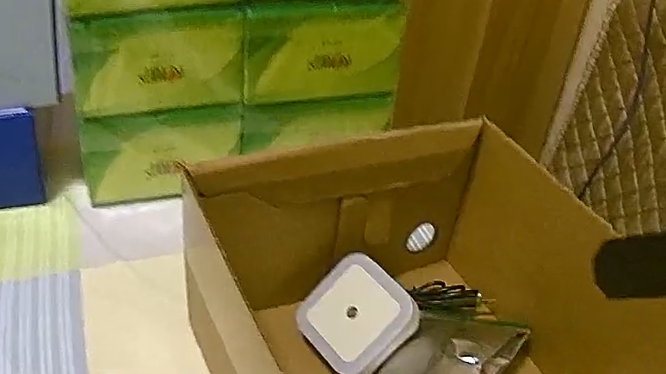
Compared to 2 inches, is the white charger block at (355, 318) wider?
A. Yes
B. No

A

